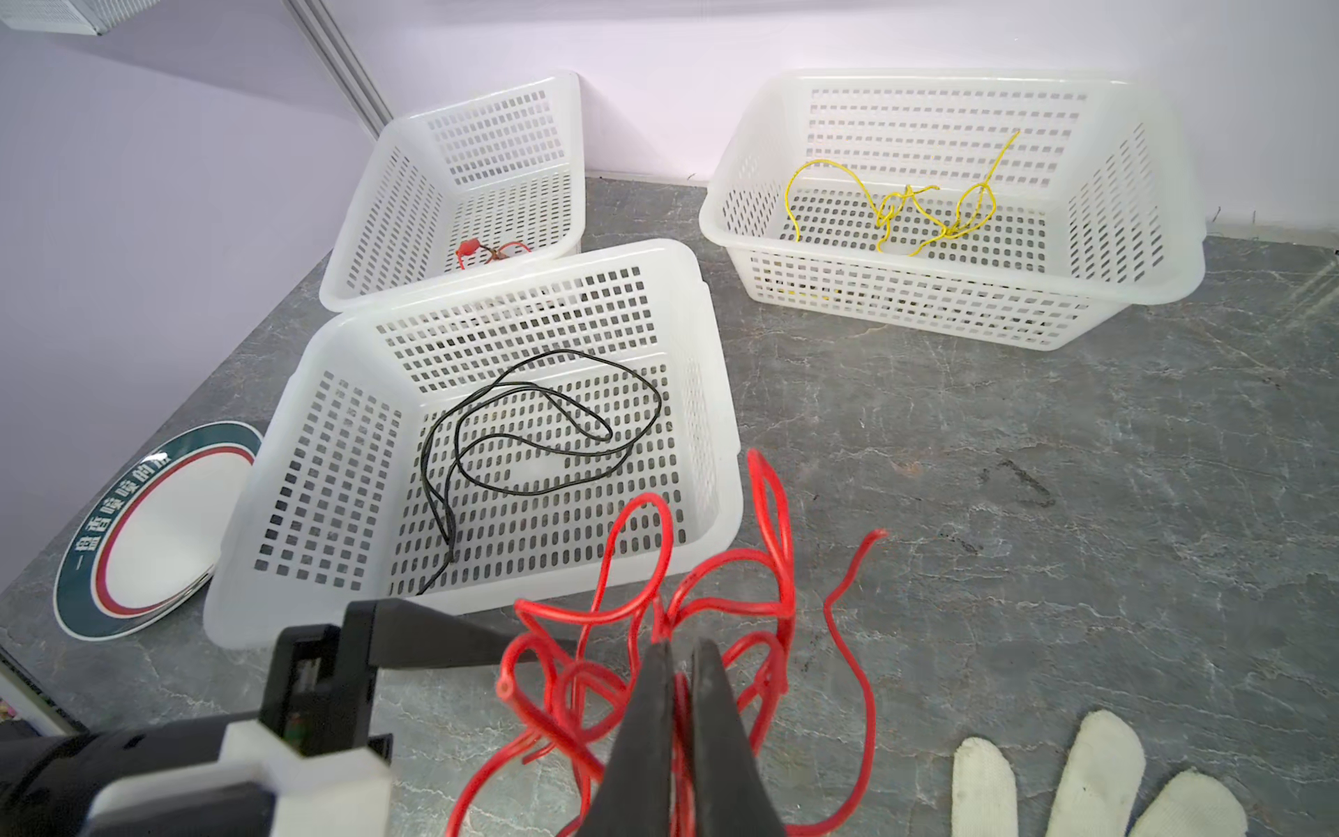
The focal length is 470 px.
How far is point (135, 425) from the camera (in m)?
0.583
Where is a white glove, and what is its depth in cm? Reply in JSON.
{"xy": [1197, 809], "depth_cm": 24.9}
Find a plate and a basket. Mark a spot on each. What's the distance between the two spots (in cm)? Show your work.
Plate: pixel (141, 553), depth ≈ 44.6 cm
Basket: pixel (1090, 242), depth ≈ 41.2 cm
Difference across the image ≈ 91.0 cm
Depth difference = 44.6 - 41.2 = 3.4 cm
Straight-line distance = √(difference across the image² + depth difference²) = √(91.0² + 3.4²) = 91.1 cm
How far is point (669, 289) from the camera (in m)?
0.412
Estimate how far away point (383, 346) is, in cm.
43.9
